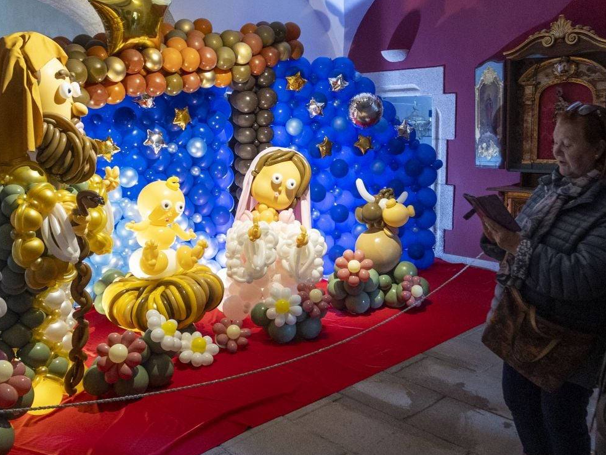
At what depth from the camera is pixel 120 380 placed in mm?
3471

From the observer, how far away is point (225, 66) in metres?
4.73

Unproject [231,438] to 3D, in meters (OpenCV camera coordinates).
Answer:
(-0.38, 1.14, 3.17)

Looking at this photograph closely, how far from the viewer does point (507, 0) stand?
6.21 meters

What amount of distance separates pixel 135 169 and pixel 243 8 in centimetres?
297

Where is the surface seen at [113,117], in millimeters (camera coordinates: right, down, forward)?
(-1665, -972, 5050)

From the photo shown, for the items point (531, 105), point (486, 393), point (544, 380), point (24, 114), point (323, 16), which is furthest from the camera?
point (323, 16)

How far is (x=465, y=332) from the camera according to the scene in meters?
4.69

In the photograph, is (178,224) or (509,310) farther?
(178,224)

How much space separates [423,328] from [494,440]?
172cm

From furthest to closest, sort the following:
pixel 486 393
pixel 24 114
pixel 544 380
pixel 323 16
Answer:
pixel 323 16 > pixel 486 393 > pixel 24 114 > pixel 544 380

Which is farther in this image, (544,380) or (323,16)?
(323,16)

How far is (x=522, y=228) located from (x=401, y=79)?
5.63m

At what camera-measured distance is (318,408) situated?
351 cm

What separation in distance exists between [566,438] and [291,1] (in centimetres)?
670

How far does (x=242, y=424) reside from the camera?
329 cm

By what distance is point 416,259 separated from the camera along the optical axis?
6244 millimetres

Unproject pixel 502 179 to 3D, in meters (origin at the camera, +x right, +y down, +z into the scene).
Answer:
(2.28, -0.55, 6.44)

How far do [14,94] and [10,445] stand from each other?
5.81 ft

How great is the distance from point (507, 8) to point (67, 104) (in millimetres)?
4957

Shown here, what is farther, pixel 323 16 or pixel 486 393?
pixel 323 16

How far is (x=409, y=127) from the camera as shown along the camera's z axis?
5975 millimetres

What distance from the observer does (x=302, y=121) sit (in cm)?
563
